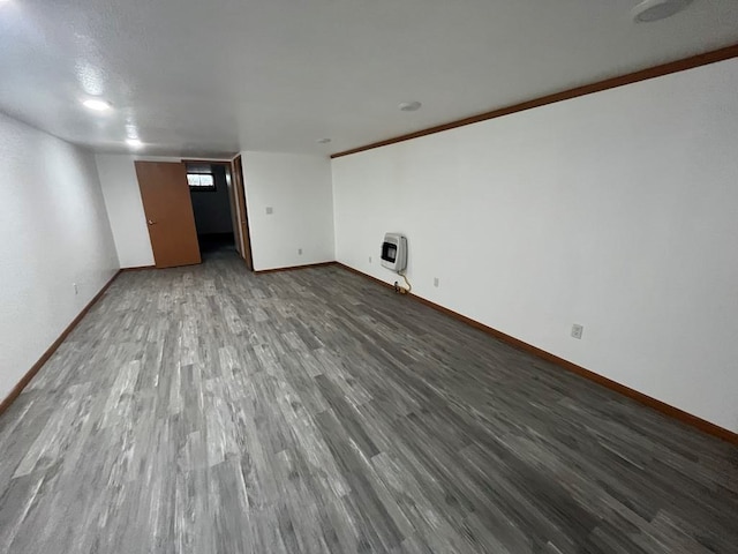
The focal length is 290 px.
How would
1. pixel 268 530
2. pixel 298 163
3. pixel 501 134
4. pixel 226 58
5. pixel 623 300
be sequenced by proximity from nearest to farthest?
pixel 268 530 → pixel 226 58 → pixel 623 300 → pixel 501 134 → pixel 298 163

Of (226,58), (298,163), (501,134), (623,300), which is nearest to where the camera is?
(226,58)

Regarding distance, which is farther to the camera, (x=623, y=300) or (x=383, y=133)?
(x=383, y=133)

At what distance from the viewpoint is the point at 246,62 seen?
169cm

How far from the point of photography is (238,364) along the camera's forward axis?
8.69 feet

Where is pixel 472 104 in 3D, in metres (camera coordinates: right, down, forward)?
(0.91, -1.52, 2.59)

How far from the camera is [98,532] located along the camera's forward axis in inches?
51.6

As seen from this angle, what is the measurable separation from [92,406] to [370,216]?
4002mm

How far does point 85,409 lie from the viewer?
210 centimetres

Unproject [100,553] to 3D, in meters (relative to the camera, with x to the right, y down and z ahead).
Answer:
(-1.12, 1.16, 1.23)

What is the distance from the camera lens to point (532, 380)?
2.39 m

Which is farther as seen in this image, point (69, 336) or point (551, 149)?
point (69, 336)

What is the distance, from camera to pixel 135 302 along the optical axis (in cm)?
418

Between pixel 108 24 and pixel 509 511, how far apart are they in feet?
9.38

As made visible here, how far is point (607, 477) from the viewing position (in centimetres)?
157

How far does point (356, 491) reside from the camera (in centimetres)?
150

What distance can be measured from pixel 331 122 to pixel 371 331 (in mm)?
2293

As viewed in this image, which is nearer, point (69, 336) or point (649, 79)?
point (649, 79)

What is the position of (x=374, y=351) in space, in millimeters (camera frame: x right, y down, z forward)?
(50, 717, 2838)

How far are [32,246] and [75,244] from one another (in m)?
1.24

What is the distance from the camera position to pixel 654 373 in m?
2.05

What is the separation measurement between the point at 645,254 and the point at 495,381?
138 centimetres

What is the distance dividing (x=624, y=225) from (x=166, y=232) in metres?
7.17
